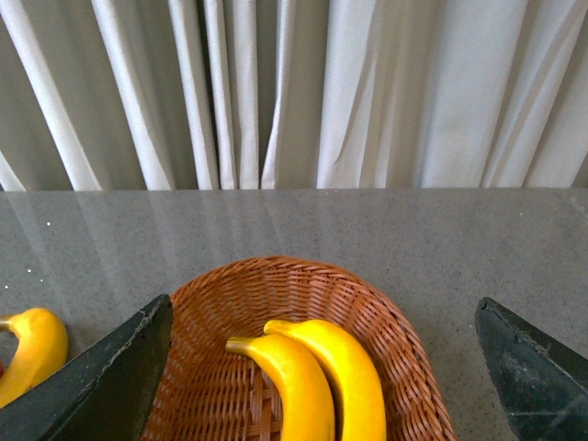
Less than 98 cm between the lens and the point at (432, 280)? Yes
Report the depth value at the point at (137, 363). The distance between the lens and the point at (137, 363) is 7.9 cm.
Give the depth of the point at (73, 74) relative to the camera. The photo places the point at (73, 74) at a depth of 55.1 cm.
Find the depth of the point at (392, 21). The camera sees the point at (392, 21) at a depth of 47.4 cm.
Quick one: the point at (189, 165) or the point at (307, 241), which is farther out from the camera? Of the point at (307, 241) and the point at (189, 165), the one farther from the camera is the point at (189, 165).
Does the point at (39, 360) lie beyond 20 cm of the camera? Yes
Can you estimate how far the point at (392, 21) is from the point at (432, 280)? The estimated distance from the point at (392, 21) to the point at (432, 280) is 33.6 cm.
